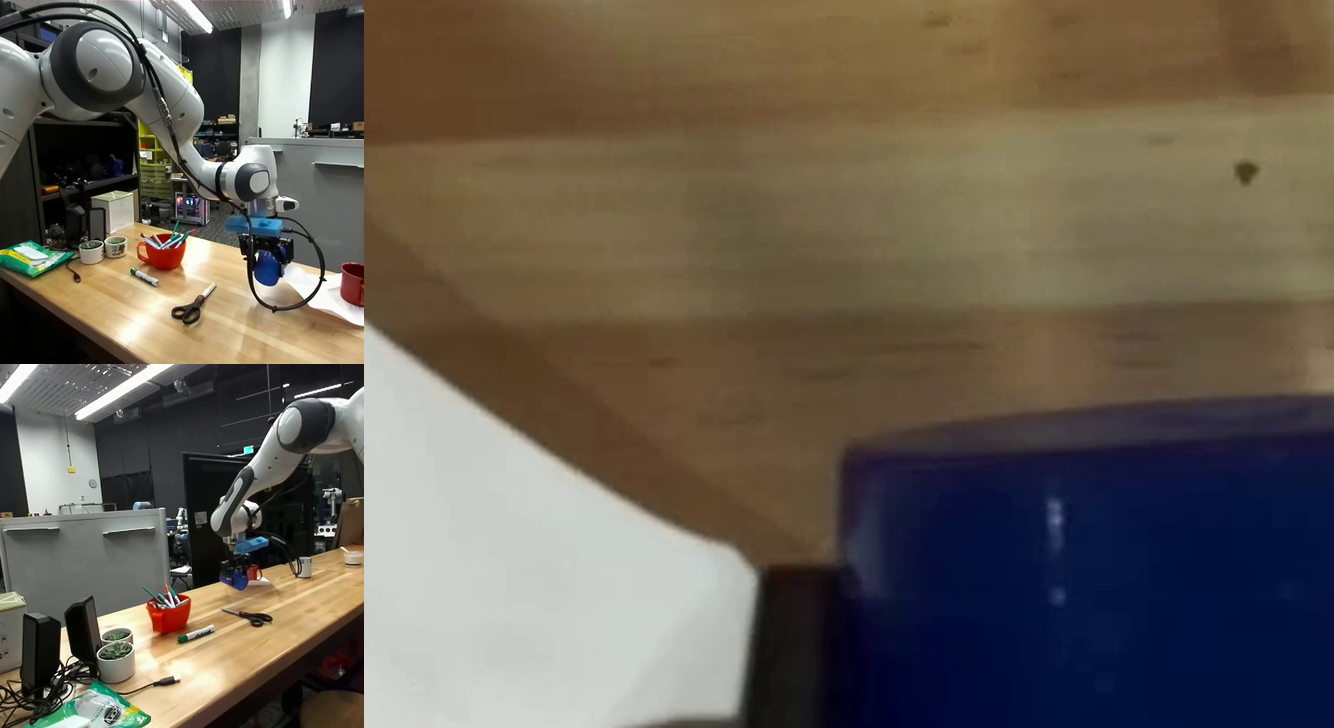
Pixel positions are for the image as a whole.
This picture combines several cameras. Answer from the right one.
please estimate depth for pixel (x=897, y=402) Along the camera's viewing axis, pixel (x=897, y=402) is 23 cm out.
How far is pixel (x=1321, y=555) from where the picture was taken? Pixel (x=1321, y=555) appears at a camera distance of 14 cm.
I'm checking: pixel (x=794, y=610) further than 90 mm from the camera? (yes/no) Yes.
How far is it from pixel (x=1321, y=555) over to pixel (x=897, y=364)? Pixel (x=897, y=364) lies at a distance from pixel (x=1321, y=555) of about 10 cm.
